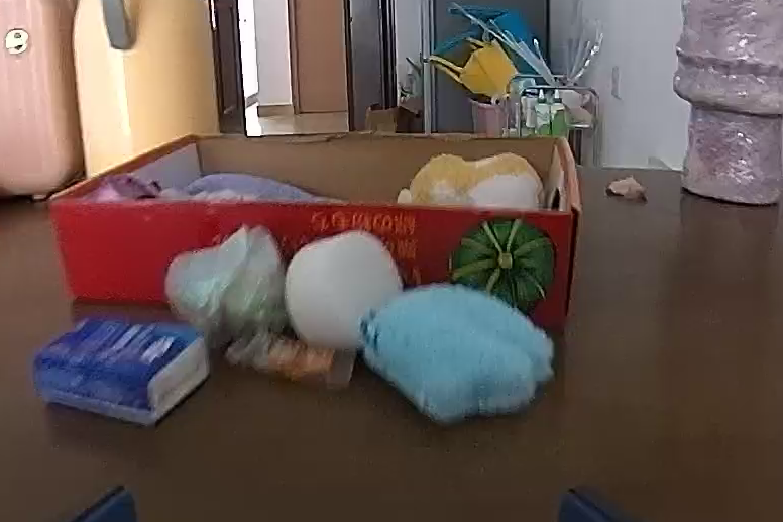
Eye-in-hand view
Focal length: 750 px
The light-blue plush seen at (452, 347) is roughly 82 mm across.
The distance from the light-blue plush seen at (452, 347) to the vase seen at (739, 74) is 491 mm.
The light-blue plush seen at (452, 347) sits 337 mm from the camera.
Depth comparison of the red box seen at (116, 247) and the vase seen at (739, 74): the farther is the vase.
